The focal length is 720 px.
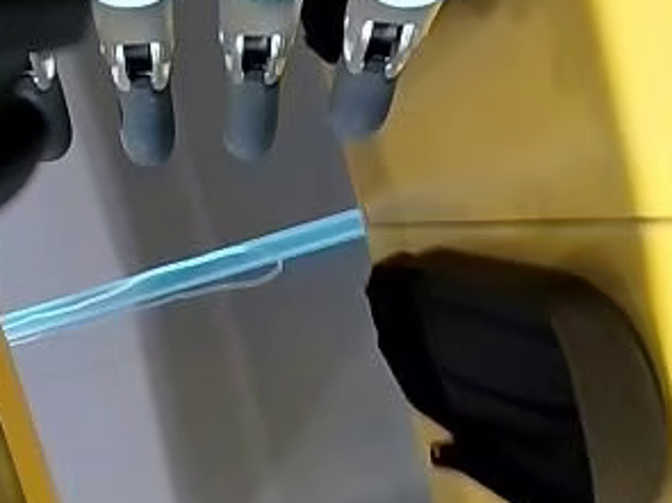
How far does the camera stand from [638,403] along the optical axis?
0.369 m

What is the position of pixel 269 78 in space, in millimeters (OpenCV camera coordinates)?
(-16, -42, 174)

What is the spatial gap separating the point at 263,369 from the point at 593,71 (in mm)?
567

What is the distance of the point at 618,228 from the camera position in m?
0.368

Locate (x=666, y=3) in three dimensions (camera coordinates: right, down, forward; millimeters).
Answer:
(123, -94, 299)

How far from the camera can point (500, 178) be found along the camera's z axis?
1.474 ft

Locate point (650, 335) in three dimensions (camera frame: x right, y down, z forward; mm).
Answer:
(149, 41, 374)

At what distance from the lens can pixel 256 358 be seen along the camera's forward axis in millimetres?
828

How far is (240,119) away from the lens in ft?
0.598

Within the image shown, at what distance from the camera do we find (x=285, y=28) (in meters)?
0.162

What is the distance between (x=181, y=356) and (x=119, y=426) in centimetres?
11.2

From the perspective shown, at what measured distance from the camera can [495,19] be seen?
1.322ft

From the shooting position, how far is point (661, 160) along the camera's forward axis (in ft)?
1.077

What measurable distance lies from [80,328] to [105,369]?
0.056 meters

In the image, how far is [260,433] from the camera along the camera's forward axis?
0.840 meters

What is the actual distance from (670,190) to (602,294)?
0.078 m

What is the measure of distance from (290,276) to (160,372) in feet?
0.616
